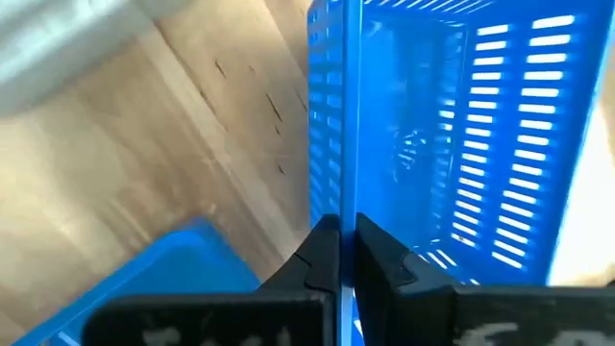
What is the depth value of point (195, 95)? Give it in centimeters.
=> 14.1
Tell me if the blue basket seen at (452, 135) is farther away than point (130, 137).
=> Yes
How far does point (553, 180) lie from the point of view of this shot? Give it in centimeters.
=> 14.0
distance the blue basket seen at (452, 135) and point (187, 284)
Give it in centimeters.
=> 16.6
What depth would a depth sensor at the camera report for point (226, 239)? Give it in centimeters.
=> 16.2
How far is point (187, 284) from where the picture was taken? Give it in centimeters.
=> 16.3
